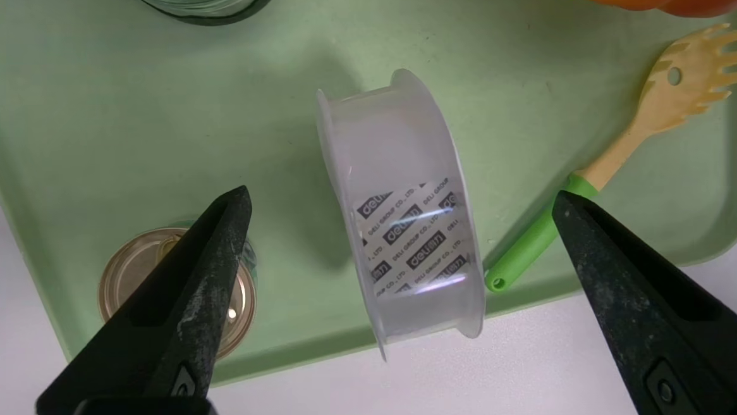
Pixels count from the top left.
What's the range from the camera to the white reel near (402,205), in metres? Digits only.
0.117
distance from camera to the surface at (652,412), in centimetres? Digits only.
7.9
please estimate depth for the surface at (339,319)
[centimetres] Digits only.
22.4
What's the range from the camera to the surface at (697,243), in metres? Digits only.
0.241
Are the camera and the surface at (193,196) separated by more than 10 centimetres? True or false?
True.
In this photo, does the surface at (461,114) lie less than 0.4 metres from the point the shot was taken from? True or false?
True.
